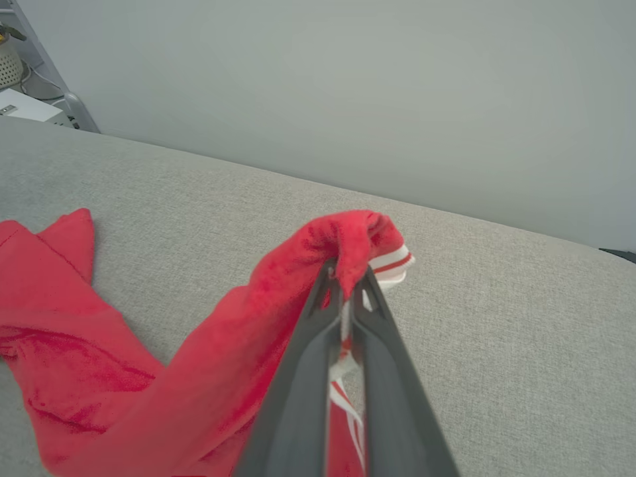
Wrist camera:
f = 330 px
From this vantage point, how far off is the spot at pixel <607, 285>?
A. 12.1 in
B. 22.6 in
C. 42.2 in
A
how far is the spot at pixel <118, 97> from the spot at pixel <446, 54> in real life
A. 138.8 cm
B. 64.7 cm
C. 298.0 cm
B
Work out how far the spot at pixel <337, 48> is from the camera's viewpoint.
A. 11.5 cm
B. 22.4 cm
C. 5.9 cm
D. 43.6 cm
D
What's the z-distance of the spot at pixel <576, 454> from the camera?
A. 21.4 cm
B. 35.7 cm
A
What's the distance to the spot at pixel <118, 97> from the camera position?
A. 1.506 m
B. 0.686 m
B
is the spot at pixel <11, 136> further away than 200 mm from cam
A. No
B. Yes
B
